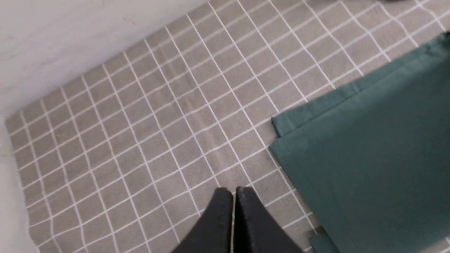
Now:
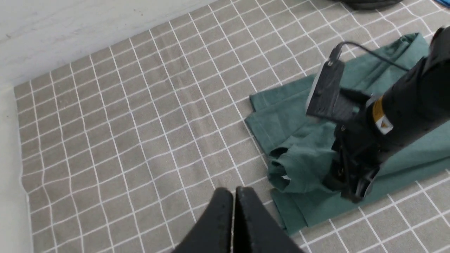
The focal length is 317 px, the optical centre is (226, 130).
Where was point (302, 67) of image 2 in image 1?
[329, 78]
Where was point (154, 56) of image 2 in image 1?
[155, 73]
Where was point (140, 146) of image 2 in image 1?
[153, 186]
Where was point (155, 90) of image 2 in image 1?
[162, 115]
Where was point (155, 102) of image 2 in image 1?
[164, 131]
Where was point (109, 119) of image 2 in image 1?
[115, 155]
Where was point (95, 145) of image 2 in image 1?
[103, 186]
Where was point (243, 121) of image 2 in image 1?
[266, 149]
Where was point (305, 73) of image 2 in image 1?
[333, 85]
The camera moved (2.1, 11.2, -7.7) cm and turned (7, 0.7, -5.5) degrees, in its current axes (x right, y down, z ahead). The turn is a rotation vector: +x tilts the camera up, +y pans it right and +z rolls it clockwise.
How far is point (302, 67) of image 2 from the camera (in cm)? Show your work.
Same point in image 1: (329, 78)
Lens distortion: small
Corrected for the turn = (329, 78) rotated by (-7, -0.7, 5.5) degrees = (326, 127)
Shift in y = 127 − 67 = 60 px
Pixels from centre = 127 − 130 = -3 px
Depth = (focal length × move down − pixels from centre × move ahead) / shift = (317 × 11.2 − (-3) × (-7.7)) / 60 = (3550.4 − 23.1) / 60 = 3527.3 / 60 = 58.8 cm
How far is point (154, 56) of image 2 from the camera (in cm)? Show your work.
Same point in image 1: (155, 73)
Lens distortion: small
Corrected for the turn = (155, 73) rotated by (-7, -0.7, 5.5) degrees = (156, 106)
Shift in y = 106 − 56 = 50 px
Pixels from centre = 106 − 130 = -24 px
Depth = (focal length × move down − pixels from centre × move ahead) / shift = (317 × 11.2 − (-24) × (-7.7)) / 50 = (3550.4 − 184.8) / 50 = 3365.6 / 50 = 67.3 cm
